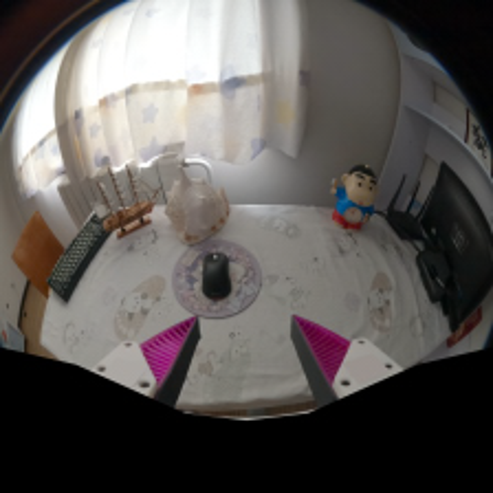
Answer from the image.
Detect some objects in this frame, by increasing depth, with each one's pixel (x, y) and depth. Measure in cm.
1. black computer mouse: [216, 280]; 42.9 cm
2. large seashell: [194, 210]; 48.0 cm
3. round purple mouse pad: [245, 269]; 48.5 cm
4. wooden model ship: [122, 216]; 49.4 cm
5. cartoon boy figurine: [355, 199]; 50.4 cm

